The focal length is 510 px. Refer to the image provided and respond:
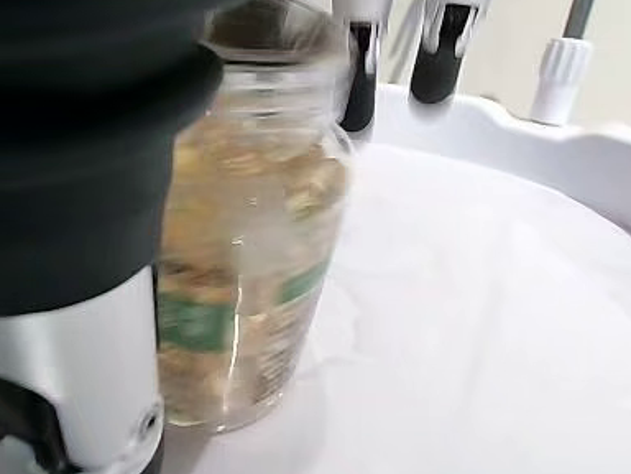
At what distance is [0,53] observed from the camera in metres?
0.036

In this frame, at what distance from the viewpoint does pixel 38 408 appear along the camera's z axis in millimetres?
57

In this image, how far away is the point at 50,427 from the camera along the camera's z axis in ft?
0.194

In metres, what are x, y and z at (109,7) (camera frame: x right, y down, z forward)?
(-0.015, -0.017, 0.037)

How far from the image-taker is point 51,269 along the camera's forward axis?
48mm

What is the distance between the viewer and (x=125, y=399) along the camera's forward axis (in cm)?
6.3

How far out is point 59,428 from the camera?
6.0 cm

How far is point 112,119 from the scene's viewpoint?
1.67 inches

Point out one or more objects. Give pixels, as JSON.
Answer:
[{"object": "bottle", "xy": [245, 257]}]

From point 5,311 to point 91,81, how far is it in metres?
0.024

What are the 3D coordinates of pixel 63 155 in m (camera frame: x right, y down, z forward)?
(-0.020, -0.007, 0.041)

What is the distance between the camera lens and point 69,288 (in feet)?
0.163
